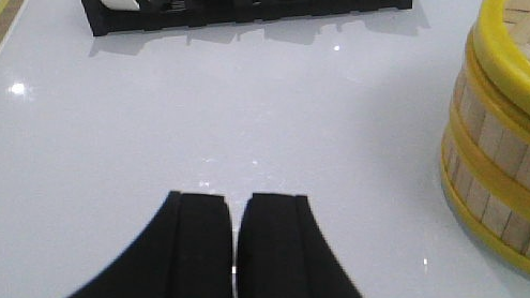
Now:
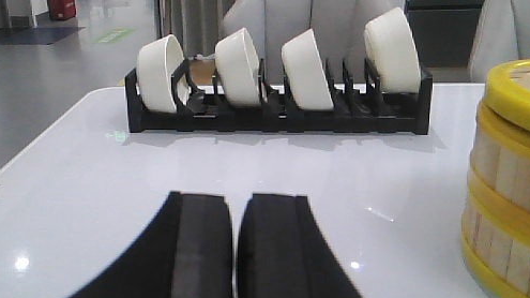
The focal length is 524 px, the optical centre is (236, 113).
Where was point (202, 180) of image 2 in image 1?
[179, 100]
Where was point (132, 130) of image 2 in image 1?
[95, 33]
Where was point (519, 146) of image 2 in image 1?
[507, 118]
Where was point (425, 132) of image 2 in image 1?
[409, 6]
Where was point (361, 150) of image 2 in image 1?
[341, 39]
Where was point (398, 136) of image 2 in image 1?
[381, 14]
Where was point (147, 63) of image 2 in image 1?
out of view
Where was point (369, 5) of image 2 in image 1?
out of view
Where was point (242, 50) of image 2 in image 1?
out of view
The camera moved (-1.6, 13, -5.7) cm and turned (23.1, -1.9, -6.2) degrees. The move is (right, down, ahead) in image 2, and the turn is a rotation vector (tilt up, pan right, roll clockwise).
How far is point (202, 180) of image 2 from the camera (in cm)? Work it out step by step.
Same point in image 1: (179, 100)
Lens distortion: small
Corrected for the turn = (179, 100) rotated by (-23.1, 1.9, 6.2) degrees = (183, 315)
Parallax in y = 315 - 180 = 135 px
Pixels from centre = 315 - 113 = 202 px
Depth = (focal length * move down - pixels from centre * move ahead) / parallax = (524 * 13 - 202 * (-5.7)) / 135 = (6812 - (-1151.4)) / 135 = 7963.4 / 135 = 59.0 cm
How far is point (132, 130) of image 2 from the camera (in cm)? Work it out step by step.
Same point in image 1: (95, 33)
Lens distortion: small
Corrected for the turn = (95, 33) rotated by (-23.1, 1.9, 6.2) degrees = (110, 233)
Parallax in y = 233 - 130 = 103 px
Pixels from centre = 233 - 113 = 120 px
Depth = (focal length * move down - pixels from centre * move ahead) / parallax = (524 * 13 - 120 * (-5.7)) / 103 = (6812 - (-684)) / 103 = 7496 / 103 = 72.8 cm
